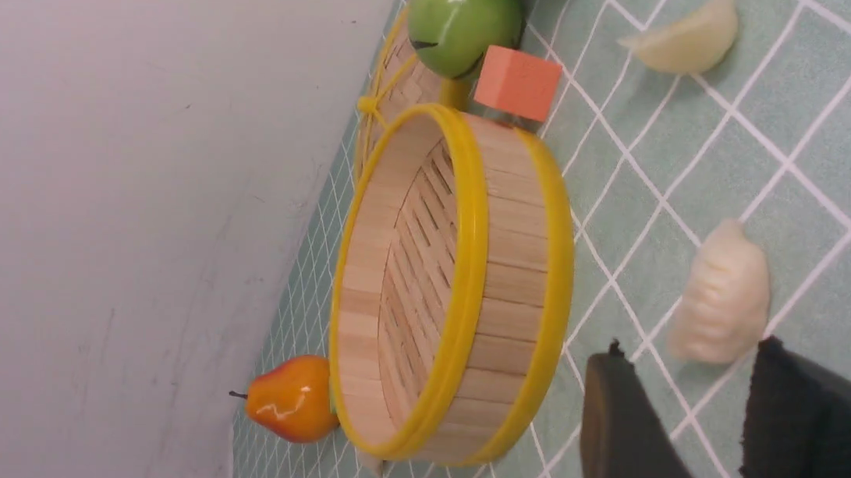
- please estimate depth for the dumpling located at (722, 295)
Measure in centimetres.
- 25.7cm.
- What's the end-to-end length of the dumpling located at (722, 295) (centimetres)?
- 4.9cm.
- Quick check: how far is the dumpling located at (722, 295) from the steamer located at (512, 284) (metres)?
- 0.123m.
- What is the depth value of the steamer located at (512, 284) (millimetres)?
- 364mm.
